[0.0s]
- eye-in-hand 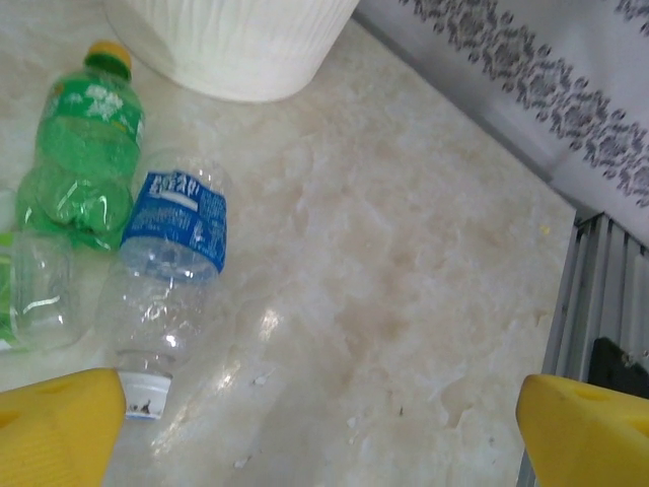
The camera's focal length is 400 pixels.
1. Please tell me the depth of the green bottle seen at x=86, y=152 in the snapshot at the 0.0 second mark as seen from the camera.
23.5 centimeters.
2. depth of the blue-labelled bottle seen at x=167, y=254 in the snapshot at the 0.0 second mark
22.6 centimeters.
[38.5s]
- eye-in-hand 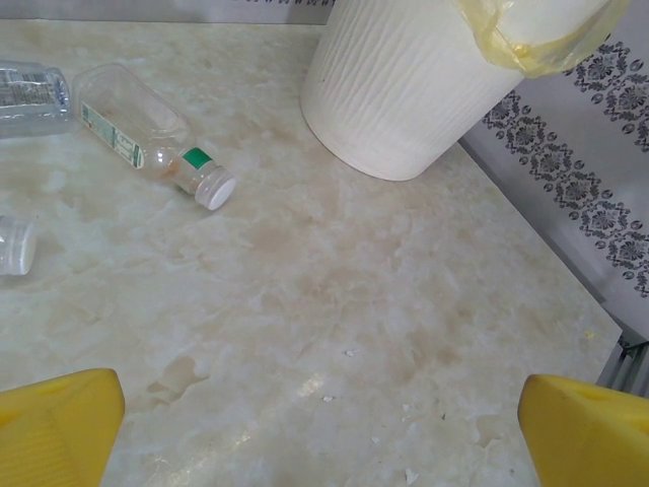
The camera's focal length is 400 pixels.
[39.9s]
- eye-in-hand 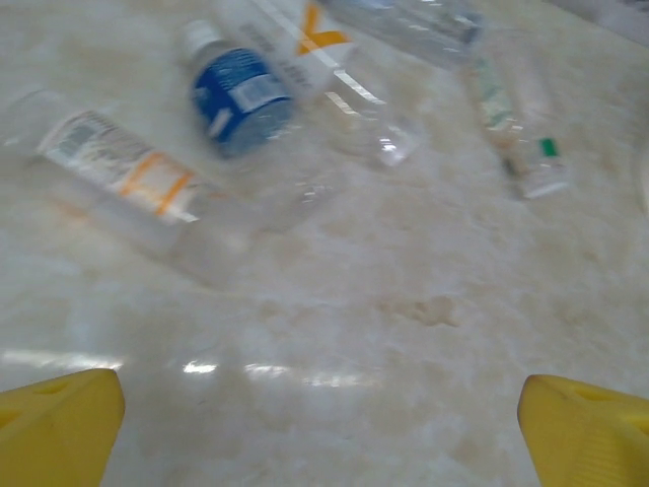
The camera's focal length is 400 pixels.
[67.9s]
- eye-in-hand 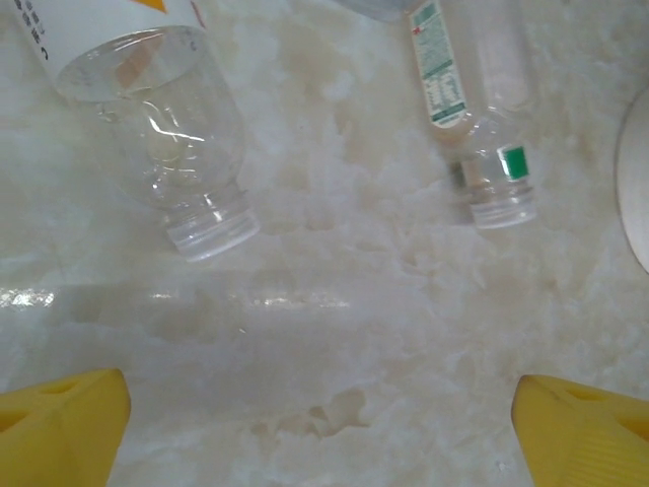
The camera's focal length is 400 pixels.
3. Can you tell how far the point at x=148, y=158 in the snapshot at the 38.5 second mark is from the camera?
36.2 centimeters.
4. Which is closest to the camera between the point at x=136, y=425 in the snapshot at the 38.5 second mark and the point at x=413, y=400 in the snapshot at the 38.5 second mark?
The point at x=136, y=425 in the snapshot at the 38.5 second mark.
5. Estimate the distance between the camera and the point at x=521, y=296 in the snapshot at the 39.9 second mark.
38.4 centimeters.
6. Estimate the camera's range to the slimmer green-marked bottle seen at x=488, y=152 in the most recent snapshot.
25.6 centimeters.
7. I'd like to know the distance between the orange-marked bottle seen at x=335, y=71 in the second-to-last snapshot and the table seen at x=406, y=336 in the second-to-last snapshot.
21.6 centimeters.
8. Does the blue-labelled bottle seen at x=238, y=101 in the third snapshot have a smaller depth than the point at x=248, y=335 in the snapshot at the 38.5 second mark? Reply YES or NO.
YES.
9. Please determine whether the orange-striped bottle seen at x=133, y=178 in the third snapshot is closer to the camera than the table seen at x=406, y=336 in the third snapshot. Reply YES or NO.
YES.
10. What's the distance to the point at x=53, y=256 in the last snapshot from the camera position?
18.4 centimeters.
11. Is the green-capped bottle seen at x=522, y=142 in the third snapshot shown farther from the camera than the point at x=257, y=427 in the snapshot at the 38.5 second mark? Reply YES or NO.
YES.
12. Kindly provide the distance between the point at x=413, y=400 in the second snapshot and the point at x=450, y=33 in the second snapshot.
34.7 centimeters.
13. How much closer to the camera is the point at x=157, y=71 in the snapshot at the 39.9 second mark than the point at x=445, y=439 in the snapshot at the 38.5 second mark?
6.3 centimeters.
